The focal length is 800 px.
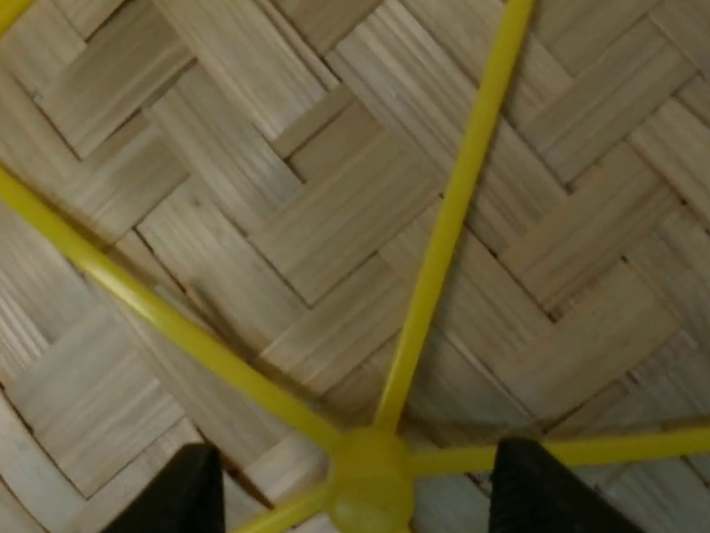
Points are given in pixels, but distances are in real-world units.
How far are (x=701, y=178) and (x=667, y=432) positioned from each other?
45mm

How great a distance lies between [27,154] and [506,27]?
0.291ft

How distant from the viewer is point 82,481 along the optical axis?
0.514ft

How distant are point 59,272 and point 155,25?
0.159 ft

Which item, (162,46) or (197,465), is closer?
(197,465)

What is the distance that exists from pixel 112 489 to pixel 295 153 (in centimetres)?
7.5

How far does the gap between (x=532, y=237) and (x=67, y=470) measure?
3.94 inches

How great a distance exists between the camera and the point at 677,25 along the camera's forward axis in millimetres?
138

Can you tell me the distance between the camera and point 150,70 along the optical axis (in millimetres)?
143

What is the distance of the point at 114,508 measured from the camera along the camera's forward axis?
156 millimetres

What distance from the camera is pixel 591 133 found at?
5.46 inches

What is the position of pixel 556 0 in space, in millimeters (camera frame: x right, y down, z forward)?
(33, -44, 137)

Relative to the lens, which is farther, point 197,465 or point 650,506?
point 650,506

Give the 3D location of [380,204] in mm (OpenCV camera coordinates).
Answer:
(4, -11, 140)

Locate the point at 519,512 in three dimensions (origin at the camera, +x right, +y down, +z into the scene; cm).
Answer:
(2.1, 3.1, 10.1)

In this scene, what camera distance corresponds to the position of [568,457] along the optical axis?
0.145 m

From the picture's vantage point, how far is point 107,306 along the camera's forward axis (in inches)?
5.86

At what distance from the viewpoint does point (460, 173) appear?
0.139 meters

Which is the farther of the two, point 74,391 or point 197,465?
point 74,391

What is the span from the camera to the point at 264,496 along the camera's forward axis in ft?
0.492

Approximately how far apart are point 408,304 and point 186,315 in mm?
40
